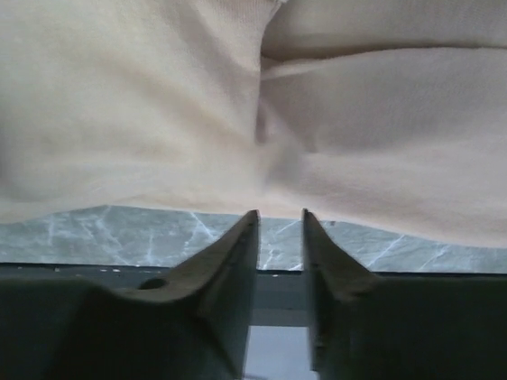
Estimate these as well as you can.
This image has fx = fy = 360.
The camera sees the tan t-shirt located at 177,97 at a depth of 15.0 centimeters.
With respect to the gripper tips, the lateral displacement of the tan t-shirt located at 177,97 is 4.4 centimeters left.
